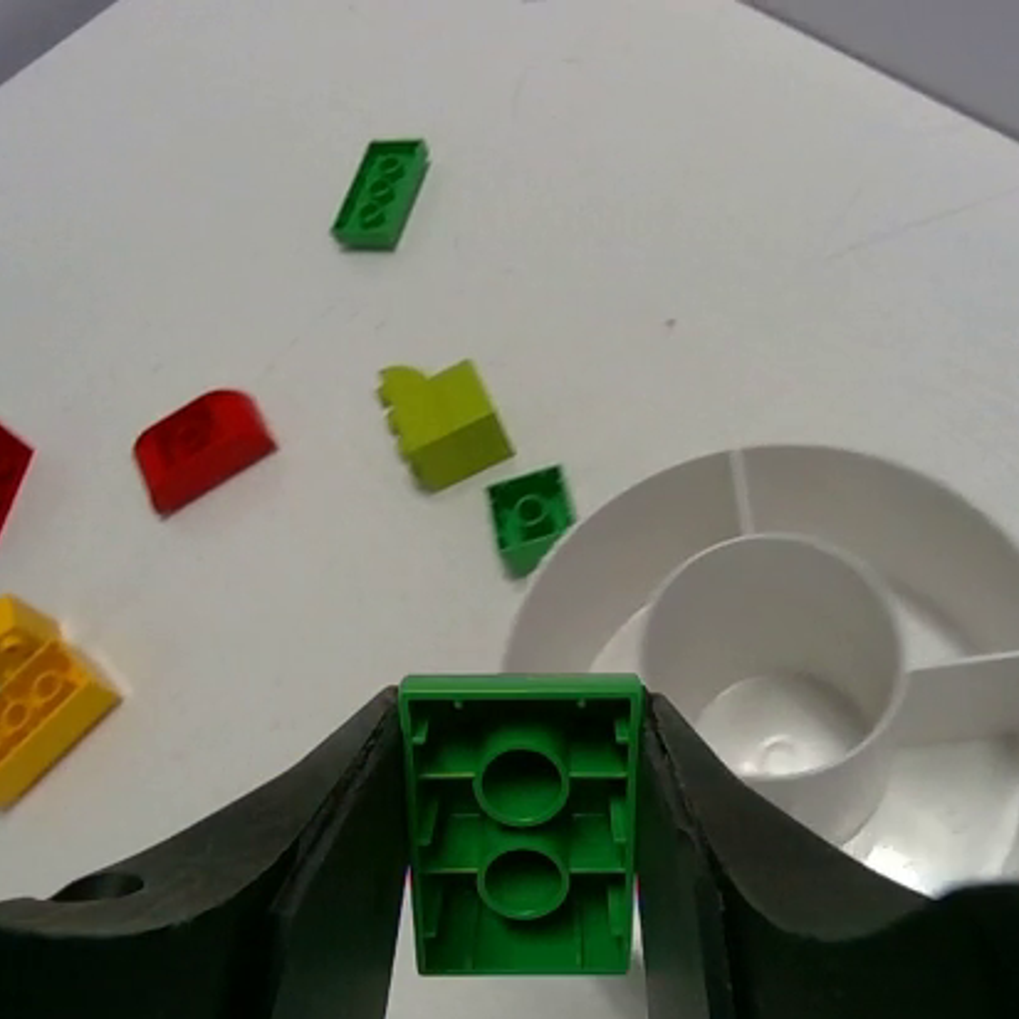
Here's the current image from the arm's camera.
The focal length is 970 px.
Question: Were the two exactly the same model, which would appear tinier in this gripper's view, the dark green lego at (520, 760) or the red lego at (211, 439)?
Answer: the red lego

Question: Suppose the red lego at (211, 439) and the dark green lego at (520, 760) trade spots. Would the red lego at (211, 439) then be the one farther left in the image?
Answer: no

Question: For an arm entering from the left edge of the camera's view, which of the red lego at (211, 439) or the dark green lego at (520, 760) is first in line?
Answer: the red lego

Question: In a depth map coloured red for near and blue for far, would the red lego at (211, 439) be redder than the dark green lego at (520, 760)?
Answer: no

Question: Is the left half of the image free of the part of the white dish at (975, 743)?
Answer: yes

